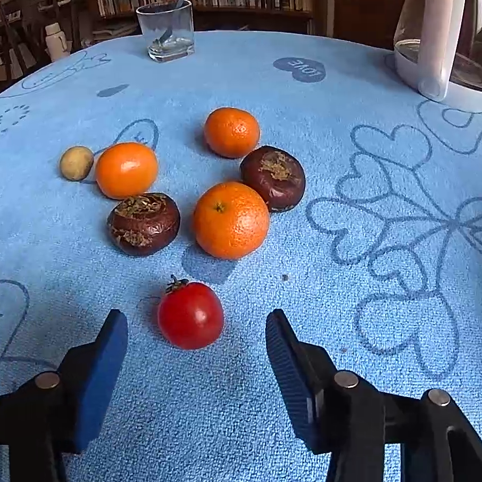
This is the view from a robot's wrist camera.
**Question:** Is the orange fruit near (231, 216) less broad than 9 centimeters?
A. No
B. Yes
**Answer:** B.

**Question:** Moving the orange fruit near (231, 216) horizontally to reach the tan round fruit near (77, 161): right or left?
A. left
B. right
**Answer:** A.

